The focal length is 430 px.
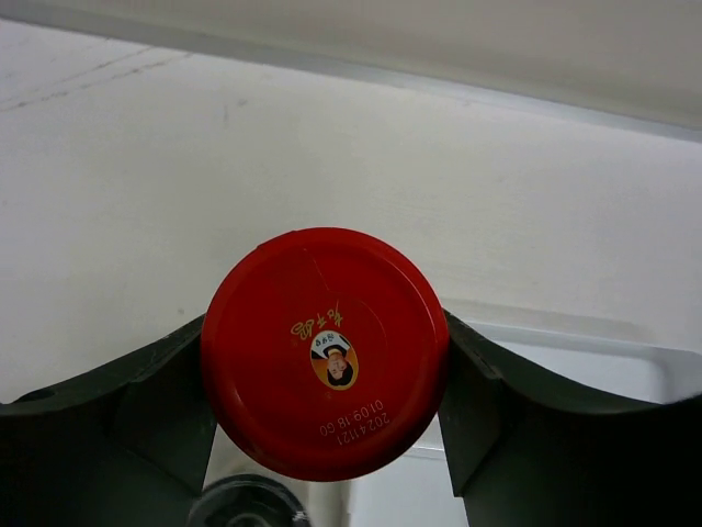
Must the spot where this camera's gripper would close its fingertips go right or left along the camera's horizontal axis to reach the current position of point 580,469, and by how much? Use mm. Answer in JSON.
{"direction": "right", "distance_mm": 36}

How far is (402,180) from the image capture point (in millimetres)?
384

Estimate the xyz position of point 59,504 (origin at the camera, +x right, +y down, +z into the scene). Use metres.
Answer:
(-0.043, 0.035, 0.064)

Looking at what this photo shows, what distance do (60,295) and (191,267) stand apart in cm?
10.0

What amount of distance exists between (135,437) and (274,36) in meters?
0.41

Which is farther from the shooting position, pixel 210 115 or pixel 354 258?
pixel 210 115

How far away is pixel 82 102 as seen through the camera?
0.37 m

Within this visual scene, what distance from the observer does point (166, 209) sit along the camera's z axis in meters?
0.35

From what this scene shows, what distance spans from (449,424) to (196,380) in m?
0.07

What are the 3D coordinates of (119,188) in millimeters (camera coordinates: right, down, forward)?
(-188, -68, 356)

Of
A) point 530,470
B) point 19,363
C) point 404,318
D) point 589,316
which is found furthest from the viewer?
point 589,316

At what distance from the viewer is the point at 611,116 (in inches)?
16.91

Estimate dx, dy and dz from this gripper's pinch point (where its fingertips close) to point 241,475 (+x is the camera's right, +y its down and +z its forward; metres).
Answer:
(-0.041, 0.076, 0.041)

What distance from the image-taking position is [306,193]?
371mm

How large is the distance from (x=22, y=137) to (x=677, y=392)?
0.59 m

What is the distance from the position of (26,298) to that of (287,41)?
319 mm

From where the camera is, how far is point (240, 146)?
37.8cm

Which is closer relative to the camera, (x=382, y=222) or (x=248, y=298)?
(x=248, y=298)

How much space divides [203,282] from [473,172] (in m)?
0.26

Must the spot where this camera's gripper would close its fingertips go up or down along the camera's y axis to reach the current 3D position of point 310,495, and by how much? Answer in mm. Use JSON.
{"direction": "down", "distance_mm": 147}

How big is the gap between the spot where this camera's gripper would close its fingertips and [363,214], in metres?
0.23

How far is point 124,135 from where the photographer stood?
14.54 inches

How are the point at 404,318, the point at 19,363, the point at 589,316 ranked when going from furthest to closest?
the point at 589,316 > the point at 19,363 > the point at 404,318

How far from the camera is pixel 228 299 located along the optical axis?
112mm

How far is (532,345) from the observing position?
0.35 metres

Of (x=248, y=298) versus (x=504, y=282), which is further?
(x=504, y=282)

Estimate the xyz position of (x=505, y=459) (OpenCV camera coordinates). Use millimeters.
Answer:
(30, 35, 79)
